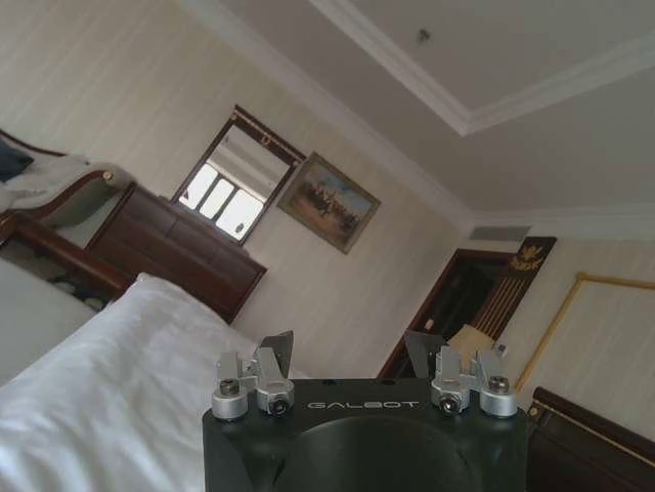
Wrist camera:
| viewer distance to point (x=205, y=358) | 103.6 cm. |
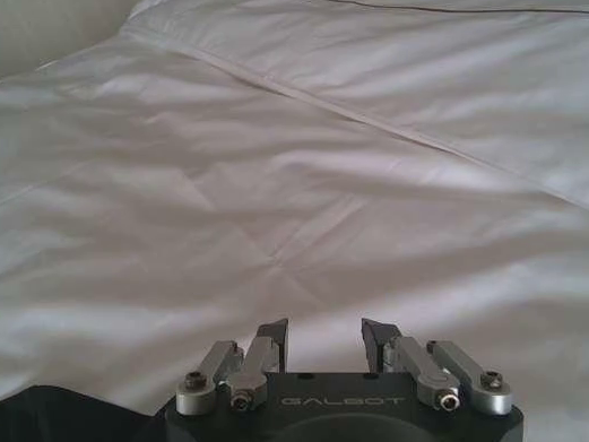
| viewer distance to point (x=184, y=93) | 72.9 cm. |
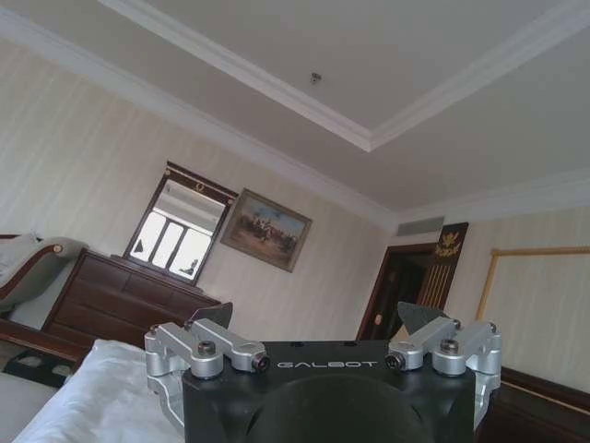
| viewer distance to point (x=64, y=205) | 316.8 cm. |
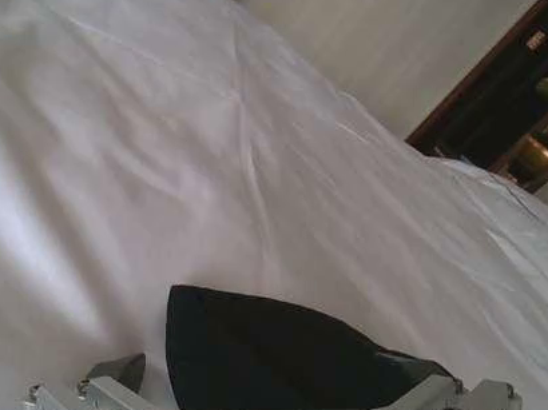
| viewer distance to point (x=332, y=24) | 323.1 cm. |
